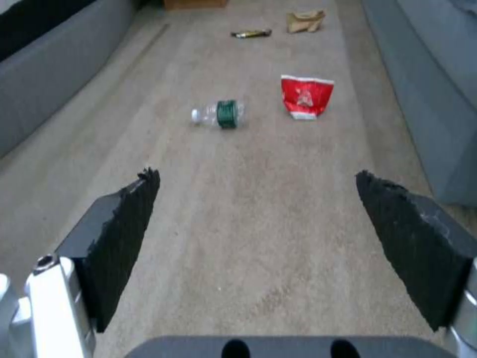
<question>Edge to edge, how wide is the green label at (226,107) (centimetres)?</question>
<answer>6.1</answer>
